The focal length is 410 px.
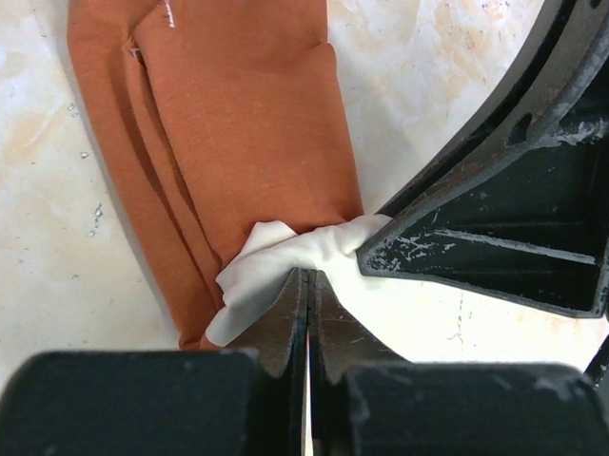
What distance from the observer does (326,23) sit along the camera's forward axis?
0.564 feet

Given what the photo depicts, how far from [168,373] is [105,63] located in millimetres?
135

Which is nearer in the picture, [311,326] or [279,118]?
[311,326]

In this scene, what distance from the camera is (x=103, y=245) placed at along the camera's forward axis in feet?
0.449

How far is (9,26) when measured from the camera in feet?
0.420

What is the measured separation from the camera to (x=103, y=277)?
13.6 centimetres

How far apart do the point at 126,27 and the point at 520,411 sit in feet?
0.517

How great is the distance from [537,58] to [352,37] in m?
0.095

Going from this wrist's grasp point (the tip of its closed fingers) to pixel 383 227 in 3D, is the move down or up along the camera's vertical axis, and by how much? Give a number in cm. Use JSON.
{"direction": "up", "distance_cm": 1.9}

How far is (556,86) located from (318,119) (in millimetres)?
88

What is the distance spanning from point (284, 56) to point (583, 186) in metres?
0.112

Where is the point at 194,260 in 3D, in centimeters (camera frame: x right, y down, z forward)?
(-3.9, 1.2, 14.6)

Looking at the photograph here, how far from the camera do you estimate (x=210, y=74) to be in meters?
0.147

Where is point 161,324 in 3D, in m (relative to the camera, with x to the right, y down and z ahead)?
(-0.050, 0.034, 0.144)

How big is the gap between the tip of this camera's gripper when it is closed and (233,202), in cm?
3.9

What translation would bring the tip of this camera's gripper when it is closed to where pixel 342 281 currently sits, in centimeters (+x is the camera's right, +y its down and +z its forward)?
(1.3, 0.1, 0.4)

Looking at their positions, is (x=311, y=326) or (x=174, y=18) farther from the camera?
(x=174, y=18)

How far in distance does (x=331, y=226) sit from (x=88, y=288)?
0.087m

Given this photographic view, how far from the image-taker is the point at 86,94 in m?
0.135

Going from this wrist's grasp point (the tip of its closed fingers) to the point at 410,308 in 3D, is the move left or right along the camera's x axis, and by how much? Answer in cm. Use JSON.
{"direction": "right", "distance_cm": 4.9}

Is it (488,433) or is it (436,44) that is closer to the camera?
(488,433)

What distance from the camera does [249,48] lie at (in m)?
0.154

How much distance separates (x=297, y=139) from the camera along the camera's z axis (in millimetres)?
159

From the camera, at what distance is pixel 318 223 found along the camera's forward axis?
159mm

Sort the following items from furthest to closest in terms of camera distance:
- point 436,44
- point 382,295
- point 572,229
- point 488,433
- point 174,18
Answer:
point 436,44
point 382,295
point 174,18
point 572,229
point 488,433

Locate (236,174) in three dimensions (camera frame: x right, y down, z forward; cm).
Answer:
(-2.4, -1.9, 14.8)

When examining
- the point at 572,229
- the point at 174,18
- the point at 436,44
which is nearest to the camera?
the point at 572,229
